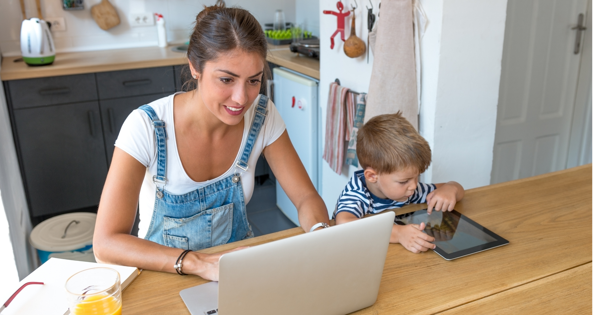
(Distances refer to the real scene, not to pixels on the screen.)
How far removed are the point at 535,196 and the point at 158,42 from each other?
103 inches

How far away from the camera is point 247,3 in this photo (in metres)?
3.42

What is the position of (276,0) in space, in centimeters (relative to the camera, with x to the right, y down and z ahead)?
(-16, -113, 350)

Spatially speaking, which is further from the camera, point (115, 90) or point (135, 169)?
point (115, 90)

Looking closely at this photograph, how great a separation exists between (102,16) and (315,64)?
1.45 m

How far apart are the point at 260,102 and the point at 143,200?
417 mm

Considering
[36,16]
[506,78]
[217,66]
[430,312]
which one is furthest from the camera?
[36,16]

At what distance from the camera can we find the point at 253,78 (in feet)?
3.75

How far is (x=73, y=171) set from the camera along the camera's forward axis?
2.78m

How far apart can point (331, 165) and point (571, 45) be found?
1.44m

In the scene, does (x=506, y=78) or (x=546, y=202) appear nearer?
(x=546, y=202)

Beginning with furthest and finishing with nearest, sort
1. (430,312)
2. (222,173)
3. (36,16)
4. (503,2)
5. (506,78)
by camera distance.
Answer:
(36,16) > (506,78) > (503,2) > (222,173) > (430,312)

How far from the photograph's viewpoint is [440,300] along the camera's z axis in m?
0.88

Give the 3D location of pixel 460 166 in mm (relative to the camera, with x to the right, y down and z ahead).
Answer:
(647, 35, 1952)

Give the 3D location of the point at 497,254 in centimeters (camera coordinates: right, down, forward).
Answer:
(42, 21, 103)

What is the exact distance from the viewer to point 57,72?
254cm

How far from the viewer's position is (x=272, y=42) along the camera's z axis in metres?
3.27

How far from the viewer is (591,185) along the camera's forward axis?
4.50 feet

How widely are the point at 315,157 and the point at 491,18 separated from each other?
119 cm

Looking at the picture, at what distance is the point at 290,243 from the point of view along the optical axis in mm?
725

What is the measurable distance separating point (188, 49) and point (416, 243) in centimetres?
73

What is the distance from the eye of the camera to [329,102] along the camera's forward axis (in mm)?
2311

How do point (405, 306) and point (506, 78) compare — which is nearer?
point (405, 306)
